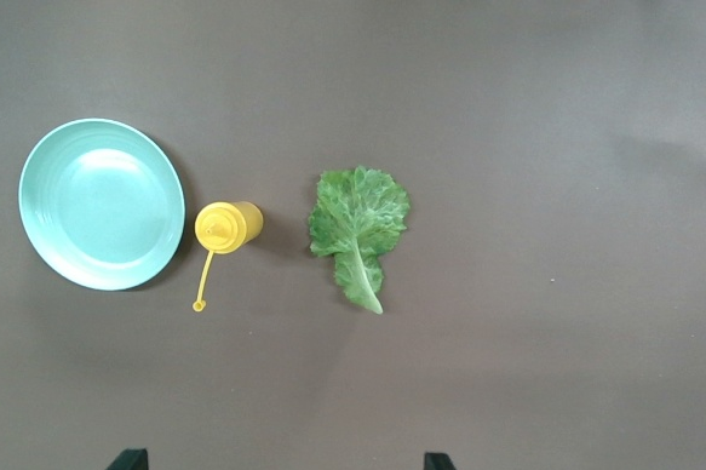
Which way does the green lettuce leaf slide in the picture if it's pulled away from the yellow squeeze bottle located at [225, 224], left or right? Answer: Right.
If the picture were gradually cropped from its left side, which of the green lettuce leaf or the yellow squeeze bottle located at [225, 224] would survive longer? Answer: The green lettuce leaf.
